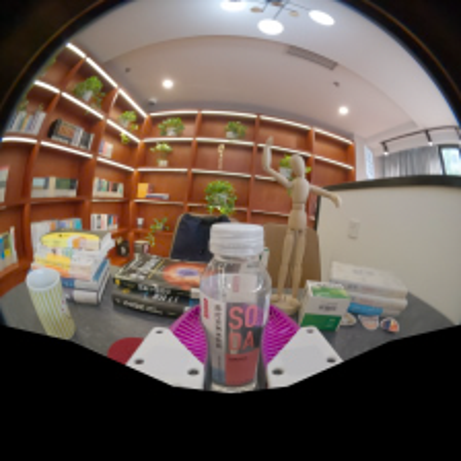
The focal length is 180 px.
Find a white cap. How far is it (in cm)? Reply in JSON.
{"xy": [227, 239], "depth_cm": 9.8}
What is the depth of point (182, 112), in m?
2.030
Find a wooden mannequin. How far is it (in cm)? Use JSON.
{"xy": [295, 237], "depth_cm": 35.6}
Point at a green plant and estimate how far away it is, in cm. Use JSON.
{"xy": [219, 196], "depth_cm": 211.0}
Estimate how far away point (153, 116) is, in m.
2.075
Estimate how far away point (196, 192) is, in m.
2.352
